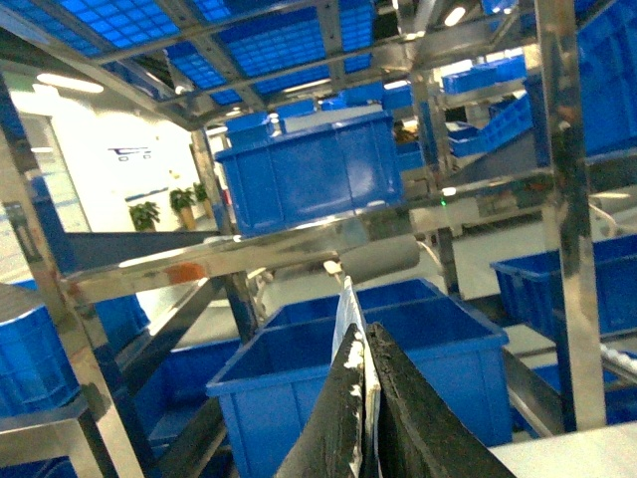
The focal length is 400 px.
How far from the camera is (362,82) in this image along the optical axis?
1077 millimetres

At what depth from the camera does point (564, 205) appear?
0.454 meters

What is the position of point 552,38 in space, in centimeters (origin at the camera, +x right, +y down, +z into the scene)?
(22.8, -21.3, 40.9)

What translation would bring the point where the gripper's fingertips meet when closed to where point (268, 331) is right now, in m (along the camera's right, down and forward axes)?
(-0.154, 0.180, 0.858)

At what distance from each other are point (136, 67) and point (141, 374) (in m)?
0.626

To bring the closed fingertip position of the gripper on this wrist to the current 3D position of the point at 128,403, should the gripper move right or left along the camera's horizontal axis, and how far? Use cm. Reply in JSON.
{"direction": "left", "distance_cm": 30.1}

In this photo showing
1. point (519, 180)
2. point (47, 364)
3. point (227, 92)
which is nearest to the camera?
point (519, 180)

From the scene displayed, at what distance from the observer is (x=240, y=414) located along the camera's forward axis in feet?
2.058

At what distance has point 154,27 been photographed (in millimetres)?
701

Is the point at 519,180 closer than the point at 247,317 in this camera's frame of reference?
Yes

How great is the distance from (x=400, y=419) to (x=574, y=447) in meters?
0.573

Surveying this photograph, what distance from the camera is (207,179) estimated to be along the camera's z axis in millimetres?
1134

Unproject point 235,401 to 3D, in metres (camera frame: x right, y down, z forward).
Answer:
(-0.147, 0.243, 0.625)

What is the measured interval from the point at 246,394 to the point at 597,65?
66.0 centimetres

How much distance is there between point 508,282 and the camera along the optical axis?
1100 millimetres

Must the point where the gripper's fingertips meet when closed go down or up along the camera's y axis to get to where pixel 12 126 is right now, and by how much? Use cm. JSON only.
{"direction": "up", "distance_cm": 16.5}

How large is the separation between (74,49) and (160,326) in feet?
1.781

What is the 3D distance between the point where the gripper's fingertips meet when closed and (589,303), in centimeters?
49.7

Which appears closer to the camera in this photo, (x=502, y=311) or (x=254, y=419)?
(x=254, y=419)

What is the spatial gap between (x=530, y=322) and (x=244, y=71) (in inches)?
36.91

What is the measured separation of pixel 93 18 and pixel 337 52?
478mm

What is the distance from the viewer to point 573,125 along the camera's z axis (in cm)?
43.0

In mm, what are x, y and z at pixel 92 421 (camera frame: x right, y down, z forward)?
(-352, 261, 590)

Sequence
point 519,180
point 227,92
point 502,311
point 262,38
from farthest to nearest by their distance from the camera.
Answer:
point 502,311 > point 227,92 > point 262,38 > point 519,180

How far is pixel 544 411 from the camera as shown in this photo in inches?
26.20

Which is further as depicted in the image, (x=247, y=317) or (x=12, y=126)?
(x=247, y=317)

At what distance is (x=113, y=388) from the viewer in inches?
21.95
